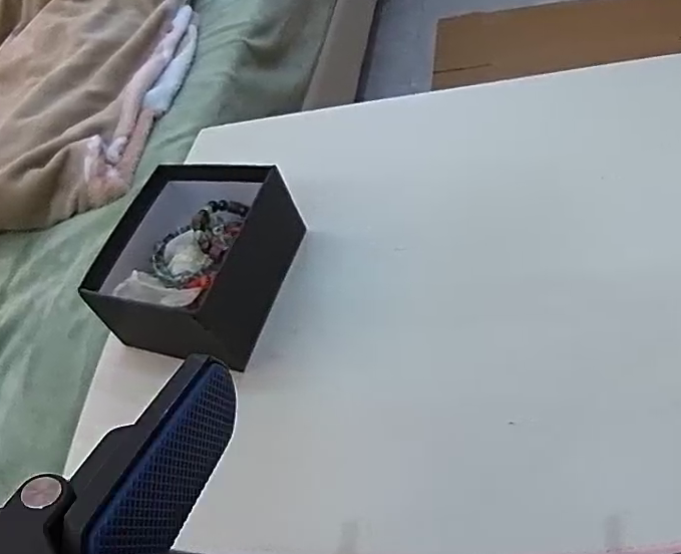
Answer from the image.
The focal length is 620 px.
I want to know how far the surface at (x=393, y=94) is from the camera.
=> 127.9 centimeters
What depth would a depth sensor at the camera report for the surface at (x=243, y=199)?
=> 42.2 centimeters
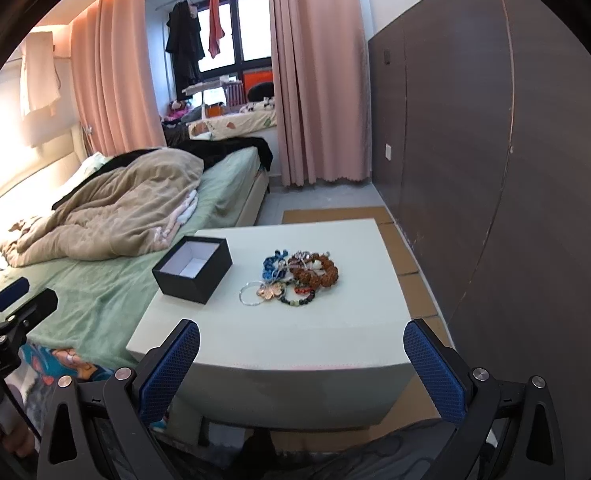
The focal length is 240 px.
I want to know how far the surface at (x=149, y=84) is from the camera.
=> 147.6 centimeters
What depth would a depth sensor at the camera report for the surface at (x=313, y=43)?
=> 128.2 centimeters
